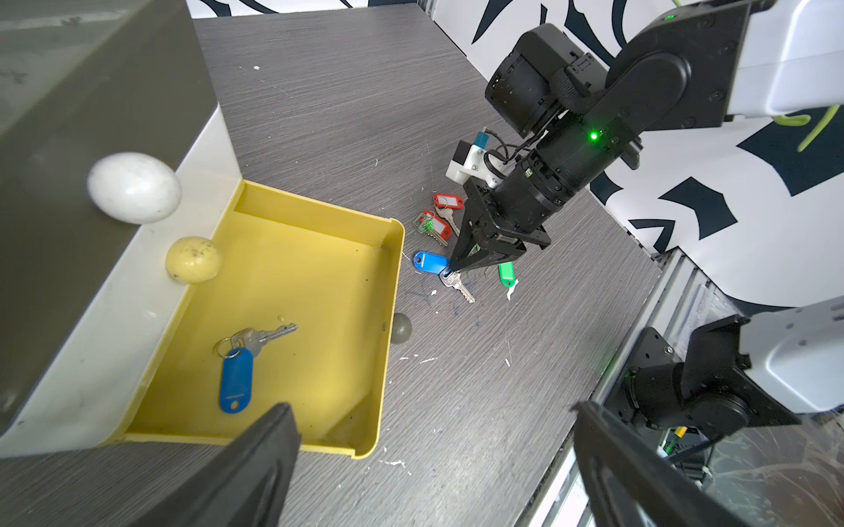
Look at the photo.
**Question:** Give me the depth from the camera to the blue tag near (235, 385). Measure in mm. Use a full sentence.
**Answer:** The depth at the blue tag near (235, 385) is 250 mm.

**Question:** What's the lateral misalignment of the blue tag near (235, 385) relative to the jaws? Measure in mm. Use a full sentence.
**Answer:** The left/right gap between the gripper fingers and the blue tag near (235, 385) measures 166 mm left.

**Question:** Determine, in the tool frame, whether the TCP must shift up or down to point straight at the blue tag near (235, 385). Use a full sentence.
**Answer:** To aim directly at the blue tag near (235, 385), the end effector must shift, in its own frame, down.

